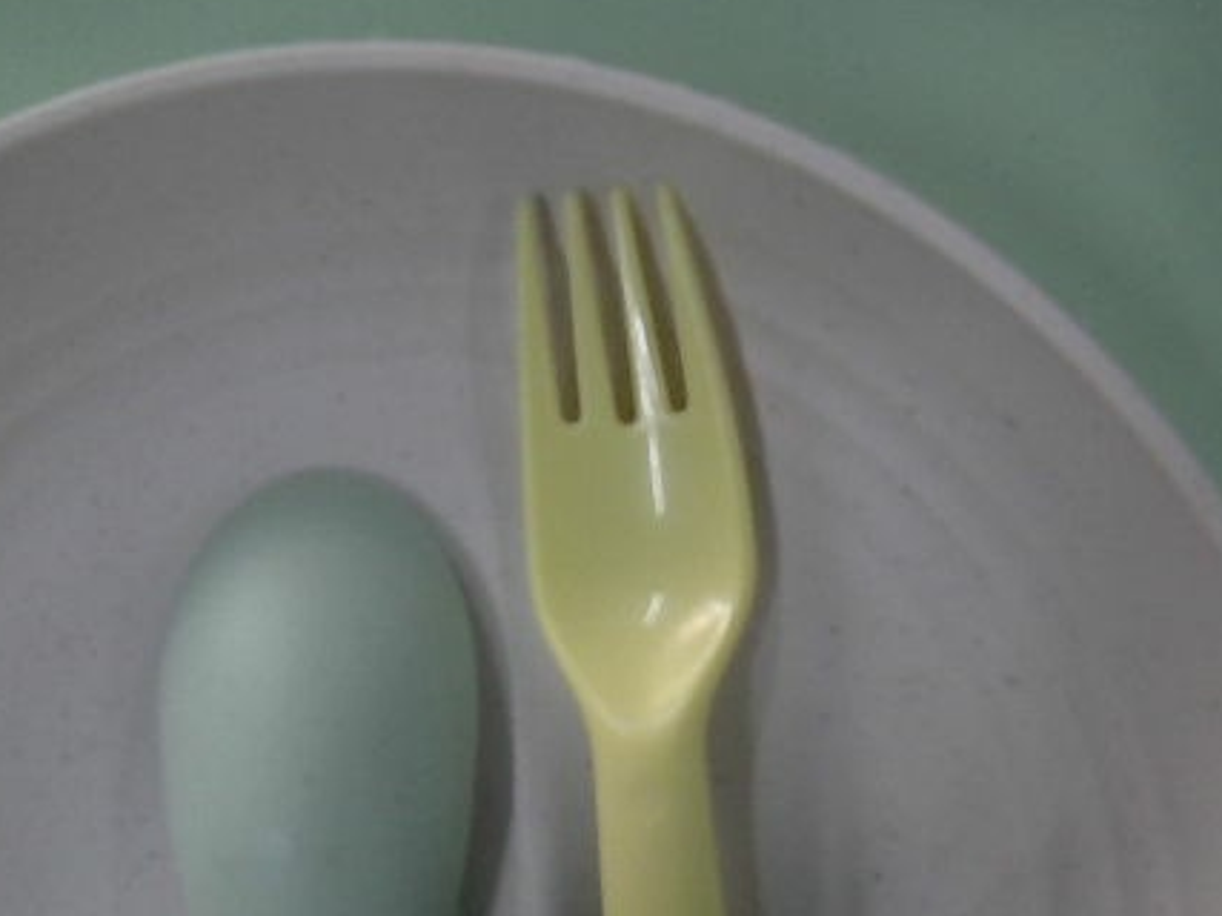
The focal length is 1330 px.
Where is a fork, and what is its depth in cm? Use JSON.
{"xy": [636, 476], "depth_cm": 14.6}
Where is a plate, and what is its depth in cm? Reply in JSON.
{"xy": [1031, 768], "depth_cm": 14.8}
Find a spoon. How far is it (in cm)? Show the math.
Pixel: (319, 654)
Edges: (178, 858), (465, 858)
Size in the image = 465 - 178 = 287 px
Physical size ~ 3.2 cm
Distance from the camera = focal length * physical size / size in the image = 1330 * 3.2 / 287 = 14.8 cm
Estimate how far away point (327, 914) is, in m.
0.15
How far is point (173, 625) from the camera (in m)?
0.15
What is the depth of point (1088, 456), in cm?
14.0
